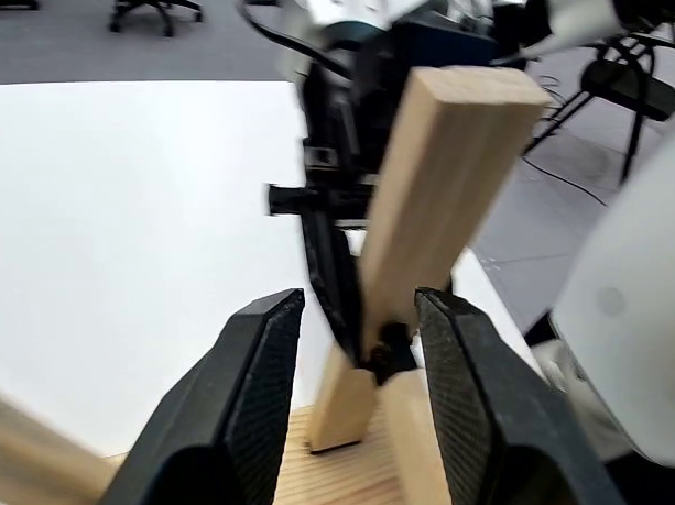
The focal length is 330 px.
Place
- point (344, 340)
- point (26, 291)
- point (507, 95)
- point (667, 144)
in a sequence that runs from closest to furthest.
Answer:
1. point (507, 95)
2. point (344, 340)
3. point (667, 144)
4. point (26, 291)

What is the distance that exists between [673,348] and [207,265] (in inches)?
13.62

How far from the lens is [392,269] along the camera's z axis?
12.1 cm

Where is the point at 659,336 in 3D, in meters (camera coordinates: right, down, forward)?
(0.181, 0.047, 0.177)

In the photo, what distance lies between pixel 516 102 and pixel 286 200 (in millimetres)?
103

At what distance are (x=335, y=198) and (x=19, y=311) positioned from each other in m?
0.30

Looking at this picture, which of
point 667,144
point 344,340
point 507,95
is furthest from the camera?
point 667,144

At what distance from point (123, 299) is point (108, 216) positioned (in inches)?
4.36

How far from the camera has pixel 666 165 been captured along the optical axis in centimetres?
17.8

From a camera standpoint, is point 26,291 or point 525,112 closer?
point 525,112

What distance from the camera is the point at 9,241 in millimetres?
326

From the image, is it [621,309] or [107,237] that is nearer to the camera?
[621,309]

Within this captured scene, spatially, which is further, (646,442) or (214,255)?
(214,255)

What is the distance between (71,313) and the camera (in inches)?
11.15

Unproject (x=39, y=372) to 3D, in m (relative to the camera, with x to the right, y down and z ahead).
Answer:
(-0.221, 0.089, 0.249)

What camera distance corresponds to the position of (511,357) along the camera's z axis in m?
0.06

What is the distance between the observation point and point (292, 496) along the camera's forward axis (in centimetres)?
18.9

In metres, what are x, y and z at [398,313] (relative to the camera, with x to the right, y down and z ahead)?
(0.025, 0.025, 0.135)

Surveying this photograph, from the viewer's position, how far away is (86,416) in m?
0.23

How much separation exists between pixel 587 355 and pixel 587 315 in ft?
0.10

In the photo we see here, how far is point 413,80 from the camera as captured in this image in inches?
3.57

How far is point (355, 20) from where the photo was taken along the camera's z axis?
20.0cm
